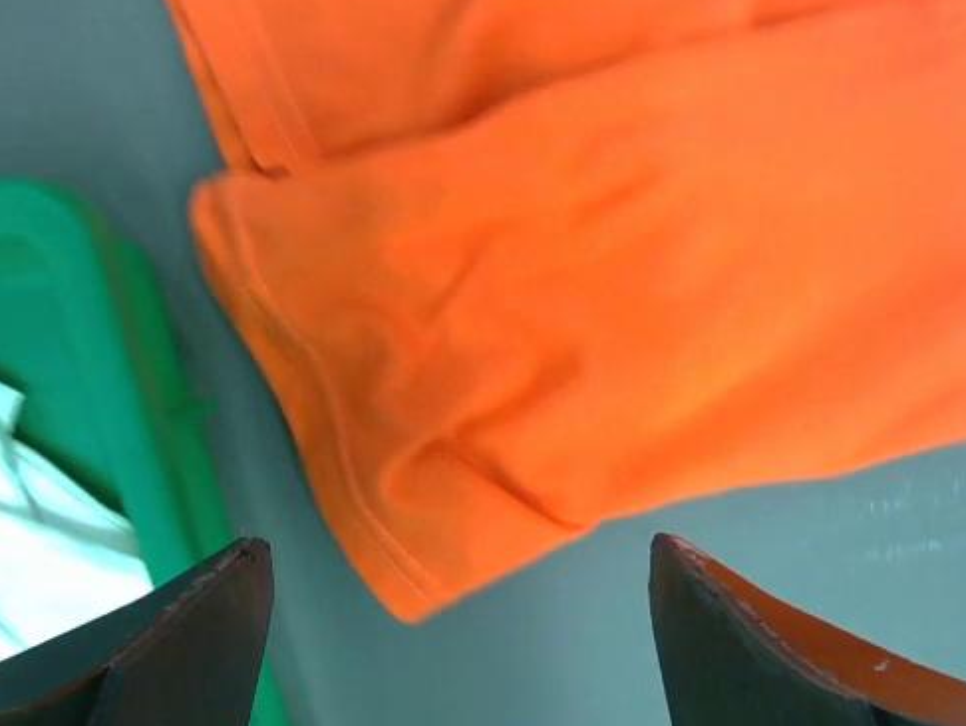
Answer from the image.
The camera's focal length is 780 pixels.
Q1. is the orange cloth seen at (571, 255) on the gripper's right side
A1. yes

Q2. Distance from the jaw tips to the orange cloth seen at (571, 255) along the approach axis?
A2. 9.6 centimetres

